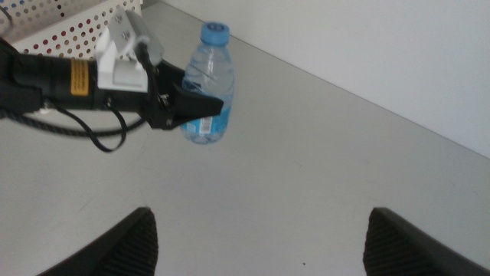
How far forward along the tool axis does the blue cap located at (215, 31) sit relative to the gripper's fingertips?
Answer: 302mm
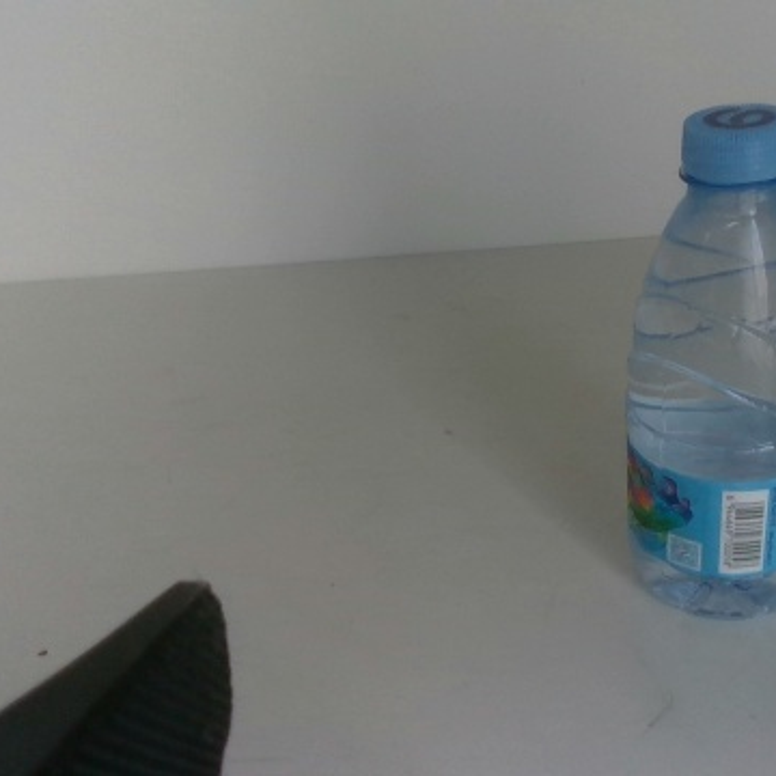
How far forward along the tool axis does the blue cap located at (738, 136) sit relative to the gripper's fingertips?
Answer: 171mm
